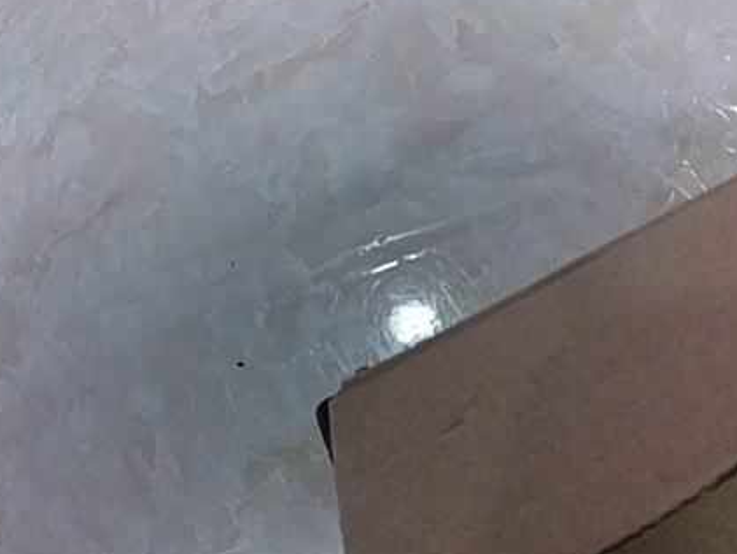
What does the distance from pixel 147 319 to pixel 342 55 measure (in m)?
0.13

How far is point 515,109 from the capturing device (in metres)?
0.21

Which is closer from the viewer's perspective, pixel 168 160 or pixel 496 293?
pixel 496 293

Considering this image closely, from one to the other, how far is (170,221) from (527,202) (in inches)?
5.41

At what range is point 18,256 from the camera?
259mm

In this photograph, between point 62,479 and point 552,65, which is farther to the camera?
point 62,479

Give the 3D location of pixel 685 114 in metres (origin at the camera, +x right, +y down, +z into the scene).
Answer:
(0.113, -0.060, 0.198)

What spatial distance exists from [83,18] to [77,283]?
0.14m

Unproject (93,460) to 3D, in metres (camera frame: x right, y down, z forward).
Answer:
(-0.114, 0.073, 0.230)

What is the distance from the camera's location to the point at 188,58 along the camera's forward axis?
253 millimetres

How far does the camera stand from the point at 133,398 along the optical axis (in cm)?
23.0

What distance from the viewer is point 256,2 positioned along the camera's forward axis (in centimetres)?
25.0

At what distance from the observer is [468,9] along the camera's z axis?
225 mm

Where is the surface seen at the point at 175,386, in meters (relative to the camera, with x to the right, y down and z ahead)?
(-0.074, 0.041, 0.226)

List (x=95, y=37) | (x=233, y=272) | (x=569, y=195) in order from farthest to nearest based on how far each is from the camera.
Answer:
1. (x=95, y=37)
2. (x=233, y=272)
3. (x=569, y=195)

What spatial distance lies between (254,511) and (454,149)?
0.15 meters

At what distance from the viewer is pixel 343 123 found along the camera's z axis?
22.8 cm

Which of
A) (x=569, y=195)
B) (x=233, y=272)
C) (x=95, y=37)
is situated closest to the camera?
(x=569, y=195)

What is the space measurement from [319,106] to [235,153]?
38mm

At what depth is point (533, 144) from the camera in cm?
20.9

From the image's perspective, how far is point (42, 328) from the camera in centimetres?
24.8

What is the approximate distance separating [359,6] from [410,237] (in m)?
0.10
